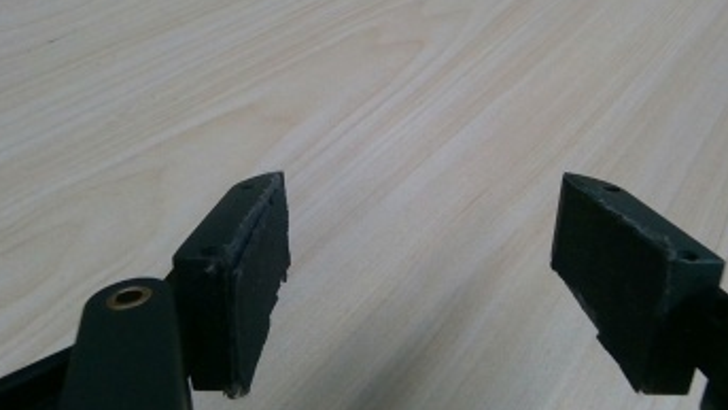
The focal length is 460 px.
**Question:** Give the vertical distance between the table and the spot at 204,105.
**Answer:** 0.0 cm.

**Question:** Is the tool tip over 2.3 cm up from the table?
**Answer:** Yes.

